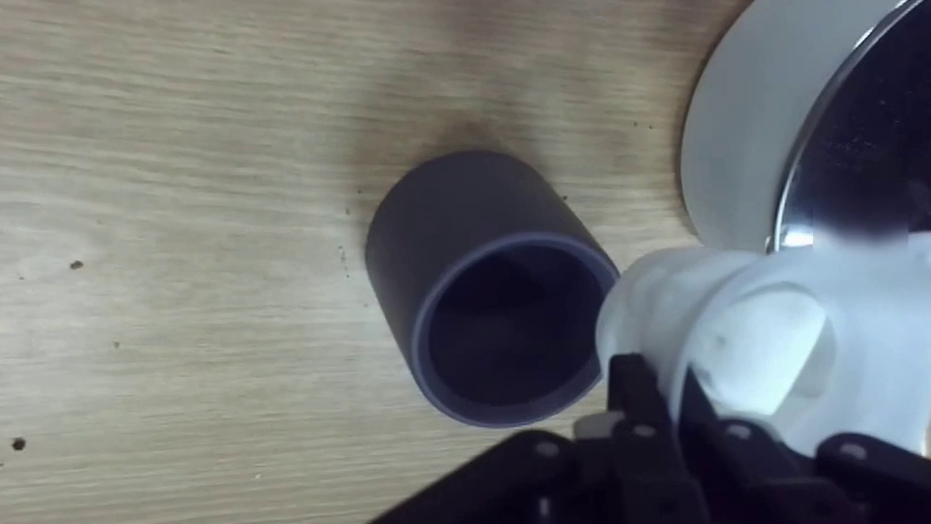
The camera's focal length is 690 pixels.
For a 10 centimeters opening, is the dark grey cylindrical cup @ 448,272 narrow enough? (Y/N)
Y
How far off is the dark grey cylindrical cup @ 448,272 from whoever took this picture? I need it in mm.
Maybe 228 millimeters.
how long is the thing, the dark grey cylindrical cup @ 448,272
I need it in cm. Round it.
Looks like 12 centimeters.
